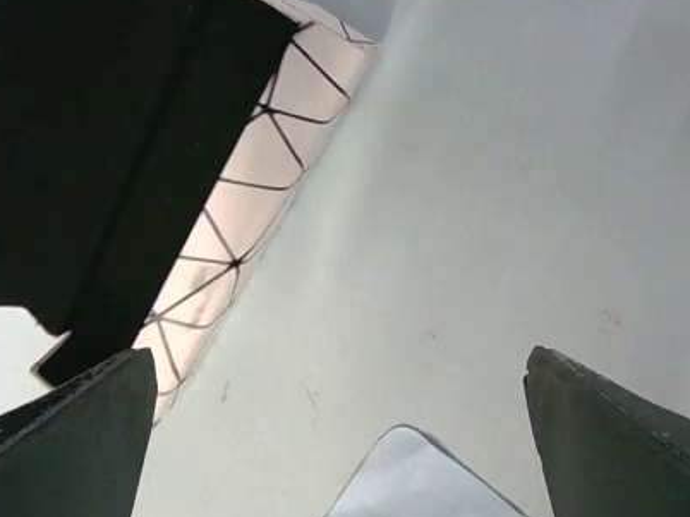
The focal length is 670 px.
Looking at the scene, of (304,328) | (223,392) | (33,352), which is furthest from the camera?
(33,352)

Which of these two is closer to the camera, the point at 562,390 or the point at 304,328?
the point at 562,390

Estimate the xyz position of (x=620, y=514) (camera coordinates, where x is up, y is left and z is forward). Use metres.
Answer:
(-0.038, -0.041, 0.099)

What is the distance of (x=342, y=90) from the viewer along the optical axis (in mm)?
208

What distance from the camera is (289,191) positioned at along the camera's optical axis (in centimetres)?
22.3

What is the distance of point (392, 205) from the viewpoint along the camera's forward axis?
213mm

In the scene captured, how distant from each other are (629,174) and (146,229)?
15.1 centimetres

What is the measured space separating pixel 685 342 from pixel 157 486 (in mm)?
218

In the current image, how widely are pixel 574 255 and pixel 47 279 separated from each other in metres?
0.18

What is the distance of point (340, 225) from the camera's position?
0.22 metres

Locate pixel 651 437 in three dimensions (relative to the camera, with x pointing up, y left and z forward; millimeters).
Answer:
(-24, -42, 91)

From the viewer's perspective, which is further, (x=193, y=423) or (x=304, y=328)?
(x=193, y=423)

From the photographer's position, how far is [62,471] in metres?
0.10

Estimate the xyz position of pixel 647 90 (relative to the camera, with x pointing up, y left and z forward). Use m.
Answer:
(0.044, -0.078, 0.175)

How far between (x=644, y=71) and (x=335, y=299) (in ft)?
0.38

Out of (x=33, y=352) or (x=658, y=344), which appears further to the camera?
(x=33, y=352)

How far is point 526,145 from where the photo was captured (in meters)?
0.19

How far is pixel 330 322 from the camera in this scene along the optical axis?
23.2cm

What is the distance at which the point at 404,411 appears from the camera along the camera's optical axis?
0.23 m

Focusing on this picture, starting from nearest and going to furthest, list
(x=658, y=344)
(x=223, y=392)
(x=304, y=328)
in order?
(x=658, y=344) → (x=304, y=328) → (x=223, y=392)

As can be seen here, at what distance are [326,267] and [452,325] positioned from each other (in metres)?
0.05

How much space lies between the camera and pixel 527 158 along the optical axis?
0.19 metres

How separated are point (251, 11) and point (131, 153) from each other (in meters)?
0.06
